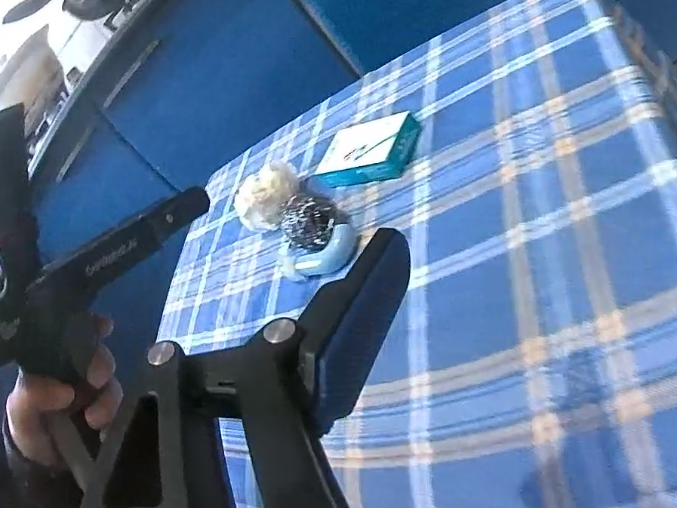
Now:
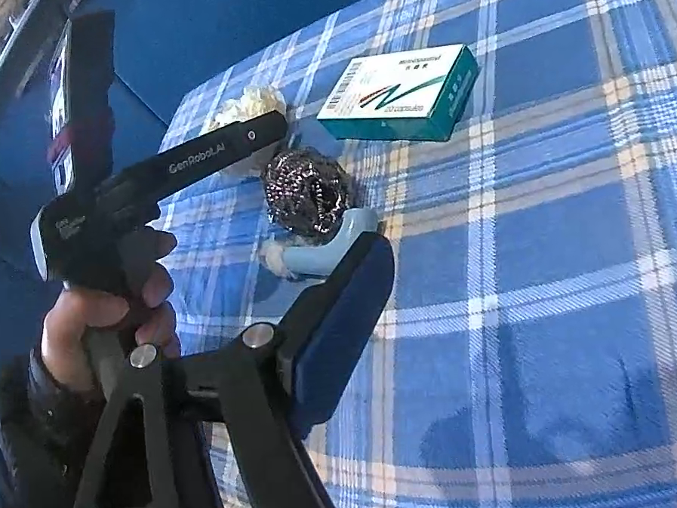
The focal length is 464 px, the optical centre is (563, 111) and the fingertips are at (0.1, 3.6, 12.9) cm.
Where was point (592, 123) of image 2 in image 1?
[488, 151]
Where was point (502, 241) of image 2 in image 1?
[431, 234]
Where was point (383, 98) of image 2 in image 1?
[358, 154]
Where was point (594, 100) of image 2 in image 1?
[490, 137]
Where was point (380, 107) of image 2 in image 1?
[356, 160]
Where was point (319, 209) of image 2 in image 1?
[317, 230]
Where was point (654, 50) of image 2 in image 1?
[531, 97]
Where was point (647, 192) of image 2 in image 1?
[515, 189]
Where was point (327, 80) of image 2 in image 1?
[323, 148]
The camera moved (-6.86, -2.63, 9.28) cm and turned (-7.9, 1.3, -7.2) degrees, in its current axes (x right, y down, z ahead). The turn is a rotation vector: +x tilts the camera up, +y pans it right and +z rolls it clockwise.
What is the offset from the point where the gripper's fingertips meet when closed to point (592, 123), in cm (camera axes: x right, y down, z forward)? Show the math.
Same point in image 1: (488, 151)
Lens distortion: small
Without the rotation = (488, 151) rotated by (7.9, -1.3, 7.2) degrees = (477, 77)
Parallax in x = 477 - 592 = -115 px
Pixels from centre = 477 - 563 = -86 px
Depth = (focal length · move right - pixels from centre · move ahead) / parallax = (464 · (-6.86) - (-86) · 9.28) / (-115) = (-3183.04 - (-798.08)) / (-115) = -2384.96 / (-115) = 20.7 cm
Right of the camera = (x - centre x) · depth / focal length = (592 - 563) · 20.7 / 464 = 1.3 cm
Down from the camera = (y - centre y) · depth / focal length = (123 - 111) · 20.7 / 464 = 0.5 cm
From the fingertips = (right, down, depth) - fingertips = (1.3, 0.5, 20.7) - (0.1, 3.6, 12.9) = (1.2, -3.1, 7.8) cm
Between the fingers? no
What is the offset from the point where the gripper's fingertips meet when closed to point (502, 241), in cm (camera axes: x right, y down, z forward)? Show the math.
Same point in image 1: (431, 234)
Lens distortion: small
Without the rotation = (431, 234) rotated by (7.9, -1.3, 7.2) degrees = (413, 151)
Parallax in y = 151 - 241 = -90 px
Pixels from centre = 151 - 111 = 40 px
Depth = (focal length · move down - pixels from centre · move ahead) / parallax = (464 · (-2.63) - 40 · 9.28) / (-90) = (-1220.32 - 371.2) / (-90) = -1591.52 / (-90) = 17.7 cm
Right of the camera ≈ -2.4 cm
Down from the camera ≈ 5.2 cm
From the fingertips = (right, down, depth) - fingertips = (-2.4, 5.2, 17.7) - (0.1, 3.6, 12.9) = (-2.5, 1.6, 4.8) cm
Between the fingers? no
